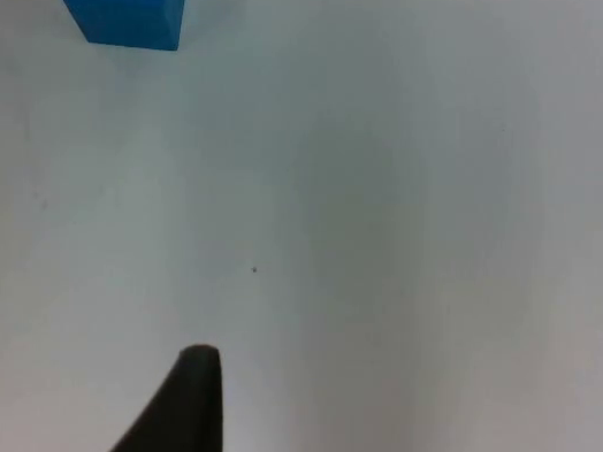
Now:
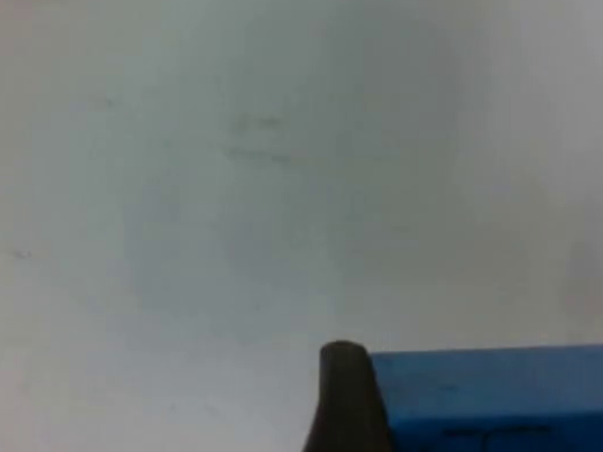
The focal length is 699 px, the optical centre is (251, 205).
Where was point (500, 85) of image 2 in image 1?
out of view
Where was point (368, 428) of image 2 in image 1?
on the gripper
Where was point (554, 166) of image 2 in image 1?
out of view
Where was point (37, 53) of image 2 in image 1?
out of view
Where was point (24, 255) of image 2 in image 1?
out of view
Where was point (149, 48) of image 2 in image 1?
out of view
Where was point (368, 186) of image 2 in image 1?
out of view
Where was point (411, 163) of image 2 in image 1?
out of view
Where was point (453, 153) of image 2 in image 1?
out of view
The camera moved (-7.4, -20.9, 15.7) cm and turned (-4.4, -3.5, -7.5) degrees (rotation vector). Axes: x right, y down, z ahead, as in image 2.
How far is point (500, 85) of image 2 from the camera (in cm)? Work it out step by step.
Match in image 1: out of view, so can't triangulate
Estimated depth ≈ 24.4 cm
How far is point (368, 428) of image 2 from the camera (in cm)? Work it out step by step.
Match in image 1: it moves with the camera, so can't triangulate
Estimated depth ≈ 8.6 cm
